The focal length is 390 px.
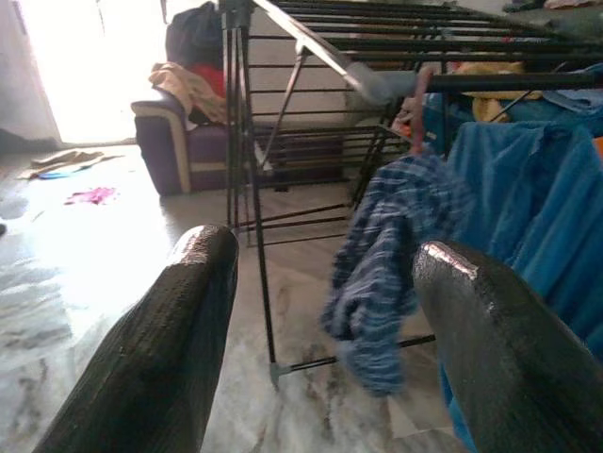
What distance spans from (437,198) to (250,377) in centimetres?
80.9

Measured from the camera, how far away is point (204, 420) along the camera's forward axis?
0.234 ft

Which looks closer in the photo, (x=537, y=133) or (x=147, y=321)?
(x=147, y=321)

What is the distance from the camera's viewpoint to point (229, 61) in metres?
1.002

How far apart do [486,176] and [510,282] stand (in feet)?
1.948

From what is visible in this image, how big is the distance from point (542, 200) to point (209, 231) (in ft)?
1.847

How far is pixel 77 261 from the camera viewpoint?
55.31 inches

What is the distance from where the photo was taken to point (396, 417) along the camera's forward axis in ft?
3.046

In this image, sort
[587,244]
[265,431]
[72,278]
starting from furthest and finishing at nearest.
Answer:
[72,278] → [265,431] → [587,244]

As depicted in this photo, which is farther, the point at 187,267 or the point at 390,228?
the point at 390,228

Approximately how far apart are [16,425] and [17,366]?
0.184 m

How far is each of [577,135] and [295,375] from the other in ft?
2.733

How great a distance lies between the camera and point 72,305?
1206 millimetres

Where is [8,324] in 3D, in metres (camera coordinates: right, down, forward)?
(-0.875, 0.298, 1.121)

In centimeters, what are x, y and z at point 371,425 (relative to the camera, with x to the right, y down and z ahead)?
(15.6, 48.1, 90.9)

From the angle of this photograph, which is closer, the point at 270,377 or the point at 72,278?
the point at 270,377

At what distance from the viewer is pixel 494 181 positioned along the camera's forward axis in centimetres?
58.7

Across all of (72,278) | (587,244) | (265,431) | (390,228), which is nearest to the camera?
(390,228)

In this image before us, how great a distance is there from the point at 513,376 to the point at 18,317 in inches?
56.36

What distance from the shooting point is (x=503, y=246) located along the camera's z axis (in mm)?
583

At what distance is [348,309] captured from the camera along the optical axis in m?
0.348

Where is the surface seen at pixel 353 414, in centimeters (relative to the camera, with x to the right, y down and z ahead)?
(11.5, 46.5, 92.8)

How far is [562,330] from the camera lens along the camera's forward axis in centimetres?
6.3
